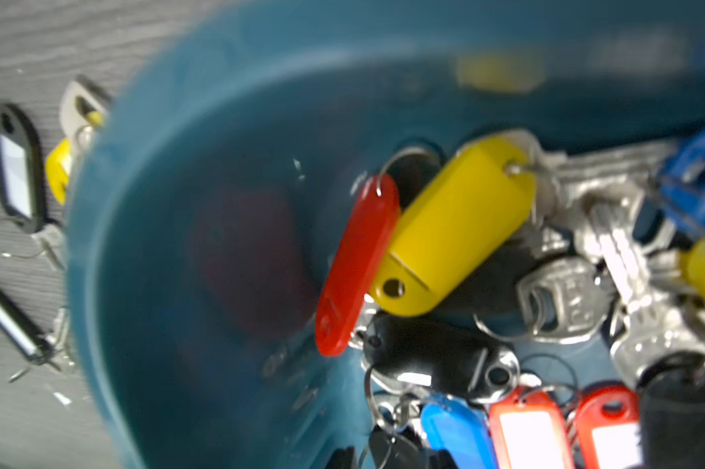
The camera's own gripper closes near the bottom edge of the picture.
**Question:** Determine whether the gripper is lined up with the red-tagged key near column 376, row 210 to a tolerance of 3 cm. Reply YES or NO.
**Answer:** NO

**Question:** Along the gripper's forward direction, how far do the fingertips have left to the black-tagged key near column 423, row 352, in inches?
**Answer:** Roughly 0.7 in ahead of the tips.

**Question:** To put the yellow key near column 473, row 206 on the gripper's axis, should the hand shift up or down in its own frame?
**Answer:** For pointing at the yellow key near column 473, row 206, the required vertical shift in gripper coordinates is up.

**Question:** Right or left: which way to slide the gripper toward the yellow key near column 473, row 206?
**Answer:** I'm going with right.

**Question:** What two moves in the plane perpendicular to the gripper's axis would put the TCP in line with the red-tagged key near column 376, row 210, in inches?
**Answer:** Move 0.2 in to the left and 2.6 in up.

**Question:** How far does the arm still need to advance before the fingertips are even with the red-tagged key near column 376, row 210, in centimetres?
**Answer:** Roughly 1.1 cm ahead of the tips.

